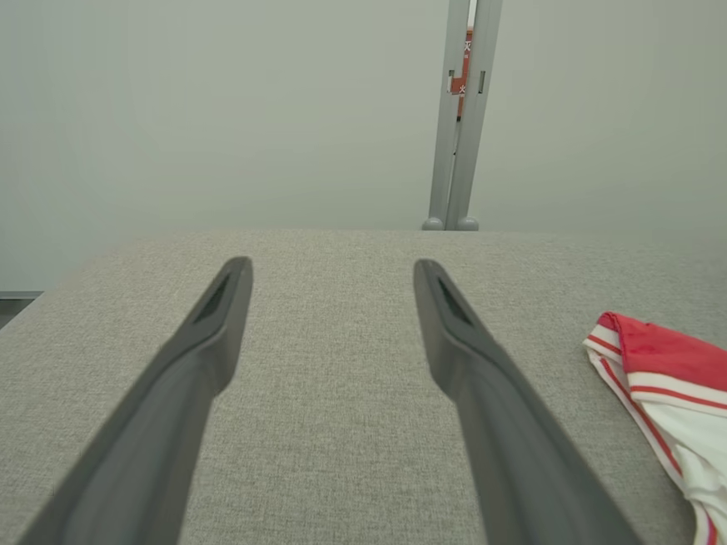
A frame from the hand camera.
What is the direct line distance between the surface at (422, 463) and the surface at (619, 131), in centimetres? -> approximately 72.2 centimetres
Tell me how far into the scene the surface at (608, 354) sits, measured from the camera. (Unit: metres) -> approximately 0.271 metres
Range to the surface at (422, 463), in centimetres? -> approximately 21.9 centimetres
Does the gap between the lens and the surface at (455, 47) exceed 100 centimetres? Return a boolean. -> false
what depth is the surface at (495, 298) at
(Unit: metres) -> approximately 0.338 metres
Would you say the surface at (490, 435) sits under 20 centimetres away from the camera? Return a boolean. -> true
